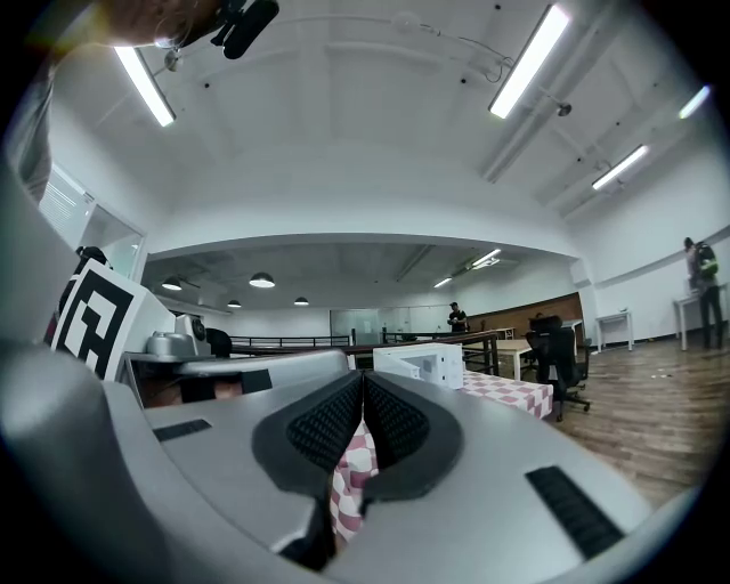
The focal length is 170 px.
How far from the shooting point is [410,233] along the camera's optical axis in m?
1.87

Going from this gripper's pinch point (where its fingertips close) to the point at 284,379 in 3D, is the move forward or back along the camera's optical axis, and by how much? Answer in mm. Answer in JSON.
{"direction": "back", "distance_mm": 22}

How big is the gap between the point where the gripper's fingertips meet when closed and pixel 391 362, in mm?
674

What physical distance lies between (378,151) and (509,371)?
4.84 m

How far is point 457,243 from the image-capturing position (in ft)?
6.70

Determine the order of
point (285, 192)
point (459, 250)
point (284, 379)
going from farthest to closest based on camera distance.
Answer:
point (459, 250) > point (285, 192) > point (284, 379)

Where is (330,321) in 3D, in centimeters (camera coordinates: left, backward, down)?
(129.4, -606.3, 117.2)

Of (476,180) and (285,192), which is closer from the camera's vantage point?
(285,192)

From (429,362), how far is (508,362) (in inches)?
152.94

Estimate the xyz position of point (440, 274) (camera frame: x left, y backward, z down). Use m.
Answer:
(-2.854, -6.277, -0.545)

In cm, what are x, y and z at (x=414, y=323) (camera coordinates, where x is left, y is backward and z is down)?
(-182.3, -629.1, 131.3)

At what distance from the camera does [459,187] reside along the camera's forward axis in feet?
7.25

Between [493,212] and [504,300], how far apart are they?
3.54 meters

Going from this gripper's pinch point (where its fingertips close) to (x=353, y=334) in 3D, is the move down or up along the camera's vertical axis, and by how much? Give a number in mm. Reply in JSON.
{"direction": "down", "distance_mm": 1603}

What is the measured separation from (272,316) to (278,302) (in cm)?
56.5

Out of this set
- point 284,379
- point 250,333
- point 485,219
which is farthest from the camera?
point 250,333

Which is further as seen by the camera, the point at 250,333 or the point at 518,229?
the point at 250,333

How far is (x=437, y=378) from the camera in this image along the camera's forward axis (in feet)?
2.81

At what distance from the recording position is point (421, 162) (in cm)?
220.3

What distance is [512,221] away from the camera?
2211 millimetres

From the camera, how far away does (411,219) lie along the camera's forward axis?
1.93 metres

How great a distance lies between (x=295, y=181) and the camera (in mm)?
1897

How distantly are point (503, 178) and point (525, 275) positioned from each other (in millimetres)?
3066

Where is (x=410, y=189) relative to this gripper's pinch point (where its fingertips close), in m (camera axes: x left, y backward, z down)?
(-0.587, -1.960, -1.361)

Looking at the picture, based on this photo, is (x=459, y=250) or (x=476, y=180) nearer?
(x=476, y=180)

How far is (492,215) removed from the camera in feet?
7.12

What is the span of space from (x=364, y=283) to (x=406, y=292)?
1.65 m
